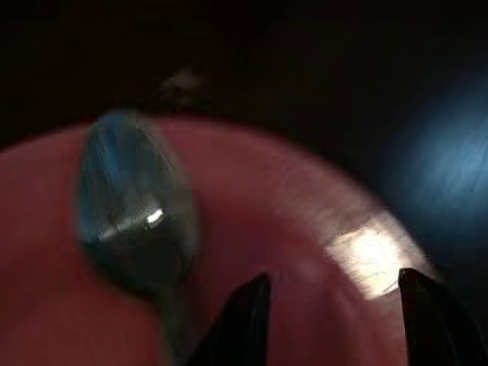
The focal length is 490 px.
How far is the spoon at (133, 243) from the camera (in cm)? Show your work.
Physical span ≈ 3.7 cm
Opposite edges: (81, 243), (199, 243)
Span in pixels = 199 − 81 = 118 px
Distance = focal length × physical span ÷ span in pixels = 490 × 3.7 ÷ 118 = 15.4 cm
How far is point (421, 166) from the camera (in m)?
0.213
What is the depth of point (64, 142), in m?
0.161
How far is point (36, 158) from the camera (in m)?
0.158
